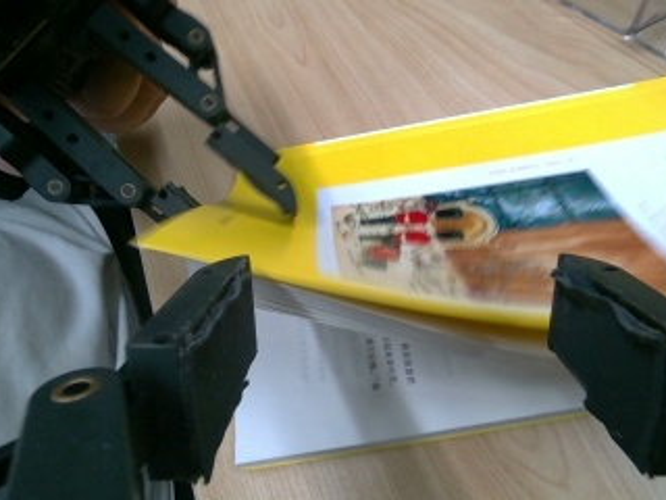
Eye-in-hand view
Of the two, the surface at [496, 161] and the white pages seen at [381, 384], the farther is the surface at [496, 161].
From where the picture was taken, the surface at [190, 326] is about 7.2 centimetres away.
Measured from the camera, the surface at [250, 167] is 16.3 centimetres away.
The distance from the camera to the surface at [90, 386] comes out to 6.7 centimetres.
Going straight from the surface at [625, 65] to the white pages seen at [381, 384] covers 22.2 centimetres.
Looking through the camera, the surface at [625, 65] is about 24.1 centimetres away.
The estimated depth of the surface at [157, 144] from the camera is 27.2 centimetres.
